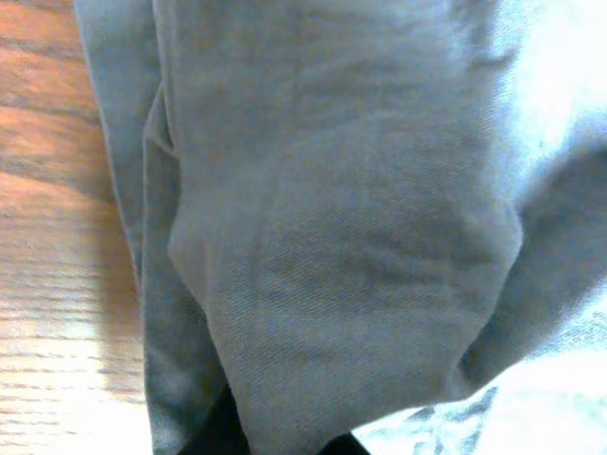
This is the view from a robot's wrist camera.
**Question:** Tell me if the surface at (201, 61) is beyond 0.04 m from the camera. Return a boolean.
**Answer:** True

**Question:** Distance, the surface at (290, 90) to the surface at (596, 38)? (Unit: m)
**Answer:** I'd say 0.097 m.

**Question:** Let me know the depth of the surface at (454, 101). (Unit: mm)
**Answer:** 124 mm or so.

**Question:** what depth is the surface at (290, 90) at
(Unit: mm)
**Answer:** Somewhere near 113 mm.

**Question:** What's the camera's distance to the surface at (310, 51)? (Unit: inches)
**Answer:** Close to 4.5 in.

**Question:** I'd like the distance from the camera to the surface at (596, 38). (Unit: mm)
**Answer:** It's roughly 132 mm from the lens.

